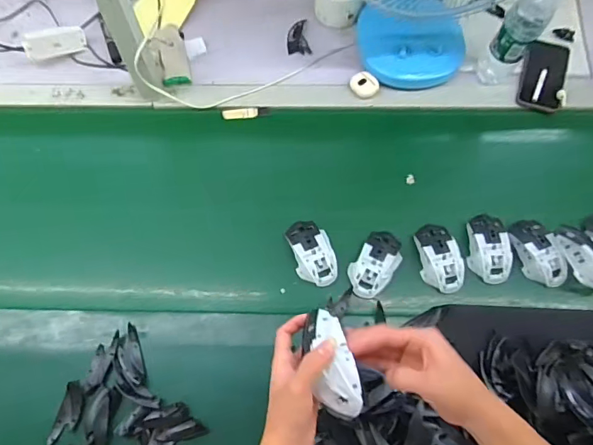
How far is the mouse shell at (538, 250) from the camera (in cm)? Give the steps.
Opposite edges: (521, 221), (555, 288)
Actual span ≈ 12.5 cm
Span in pixels = √((555 − 521)² + (288 − 221)²) = 75 px
Focal length ≈ 450 px
Depth = focal length × actual span / span in pixels = 450 × 12.5 / 75 = 75.0 cm
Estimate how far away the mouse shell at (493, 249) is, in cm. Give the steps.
Opposite edges: (488, 215), (490, 285)
Actual span ≈ 11.6 cm
Span in pixels = √((490 − 488)² + (285 − 215)²) = 70 px
Depth = focal length × actual span / span in pixels = 450 × 11.6 / 70 = 74.6 cm
